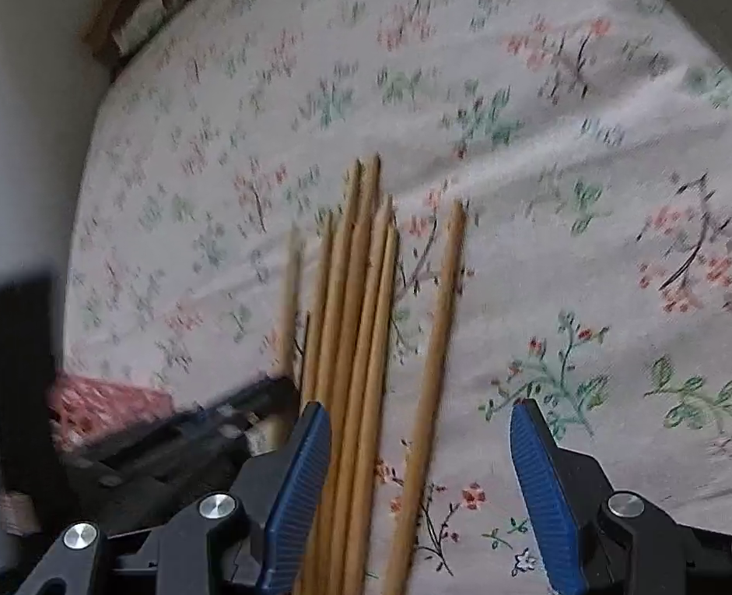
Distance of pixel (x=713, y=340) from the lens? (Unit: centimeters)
13.2

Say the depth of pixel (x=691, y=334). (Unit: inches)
5.4

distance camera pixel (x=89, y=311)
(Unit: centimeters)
43.1

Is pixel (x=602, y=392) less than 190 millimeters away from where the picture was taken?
Yes

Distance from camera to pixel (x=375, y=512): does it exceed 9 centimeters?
Yes

